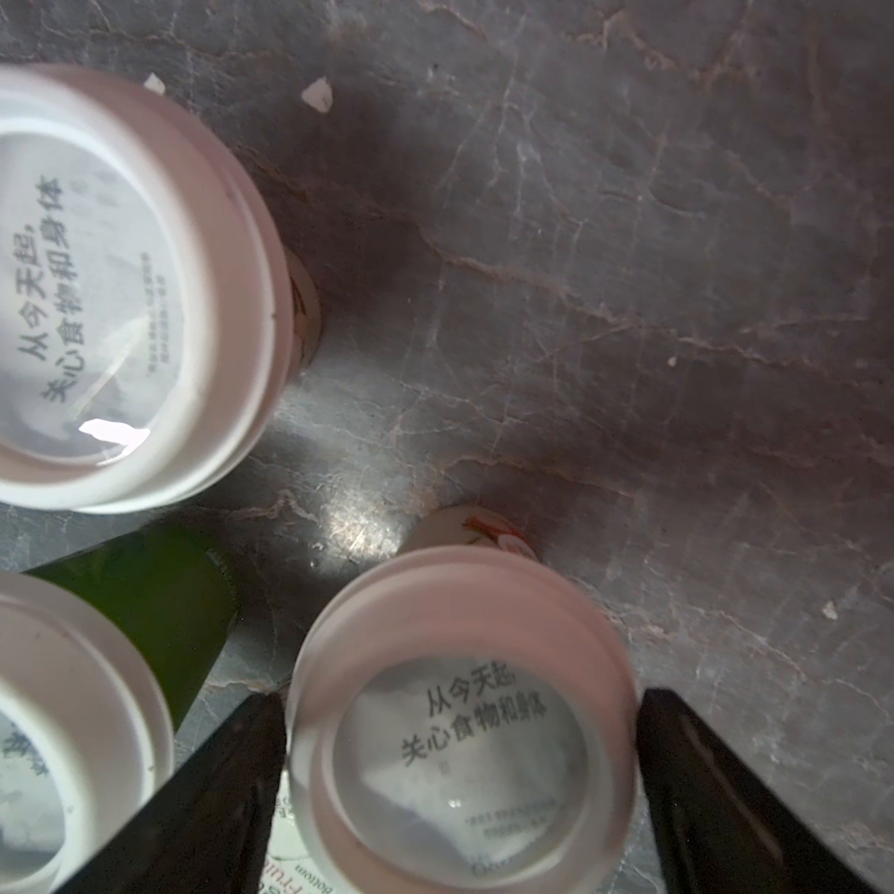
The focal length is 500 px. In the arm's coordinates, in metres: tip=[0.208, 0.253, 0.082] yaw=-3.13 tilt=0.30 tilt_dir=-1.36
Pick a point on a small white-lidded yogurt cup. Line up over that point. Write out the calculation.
Small white-lidded yogurt cup: pixel (68, 314)
Spot straight below the gripper: (470, 562)
Error right in the picture ≈ -0.074 m
Error up in the picture ≈ 0.071 m
Picture right, in the arm's axes = (cos(yaw), sin(yaw)) = (cos(-3.13), sin(-3.13)) = (-1.000, -0.012)
Picture up, in the arm's axes = (-sin(yaw), cos(yaw)) = (0.012, -1.000)
Move = error right * picture right + error up * picture up = -0.074 * (-1.000, -0.012) + 0.071 * (0.012, -1.000) = (0.075, -0.070) m
Goal = tip + move = (0.208, 0.253) + (0.075, -0.070) = (0.283, 0.183) m
Distance to move = sqrt(0.075^2 + (-0.070)^2) = 0.103 m
Lined up already (within 0.02 m)? 0.103 >= 0.02, so no
